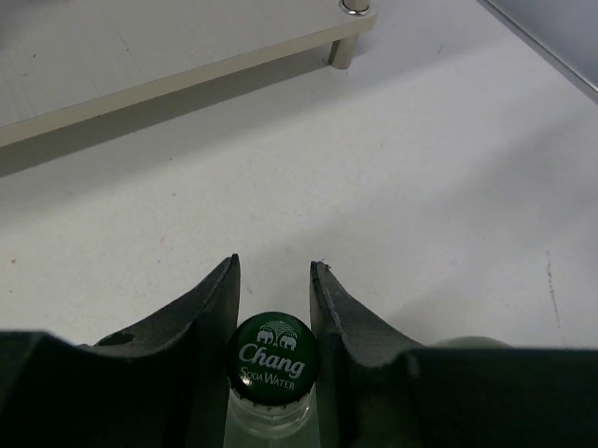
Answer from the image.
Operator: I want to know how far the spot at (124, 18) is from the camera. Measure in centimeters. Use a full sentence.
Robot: From the lens, the spot at (124, 18) is about 32.0 centimeters away.
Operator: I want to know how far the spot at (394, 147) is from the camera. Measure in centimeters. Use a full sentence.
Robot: From the lens, the spot at (394, 147) is about 38.1 centimeters away.
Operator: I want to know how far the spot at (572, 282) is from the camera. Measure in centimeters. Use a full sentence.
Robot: From the lens, the spot at (572, 282) is about 34.0 centimeters away.
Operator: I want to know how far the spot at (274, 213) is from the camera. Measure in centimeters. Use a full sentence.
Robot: From the lens, the spot at (274, 213) is about 32.7 centimeters away.
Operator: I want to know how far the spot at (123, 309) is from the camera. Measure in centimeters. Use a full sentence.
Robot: From the lens, the spot at (123, 309) is about 27.3 centimeters away.
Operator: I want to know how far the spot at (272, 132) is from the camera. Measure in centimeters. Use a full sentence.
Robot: From the lens, the spot at (272, 132) is about 36.8 centimeters away.
